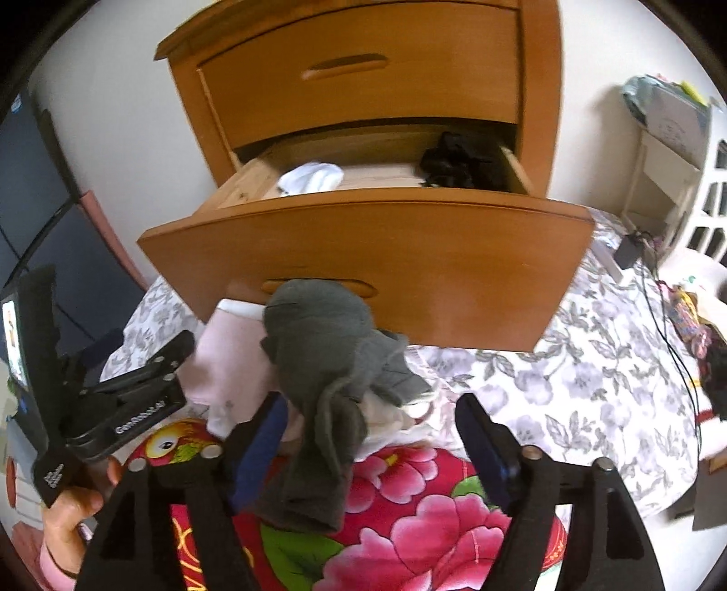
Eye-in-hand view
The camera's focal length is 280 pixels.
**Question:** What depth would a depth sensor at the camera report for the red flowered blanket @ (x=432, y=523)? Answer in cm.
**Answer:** That's 11.6 cm.

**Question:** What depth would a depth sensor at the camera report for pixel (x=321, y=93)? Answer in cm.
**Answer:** Roughly 23.8 cm.

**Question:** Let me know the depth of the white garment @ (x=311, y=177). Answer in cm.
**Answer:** The white garment @ (x=311, y=177) sits about 34.0 cm away.

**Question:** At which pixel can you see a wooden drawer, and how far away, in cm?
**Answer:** (x=364, y=246), 17.1 cm

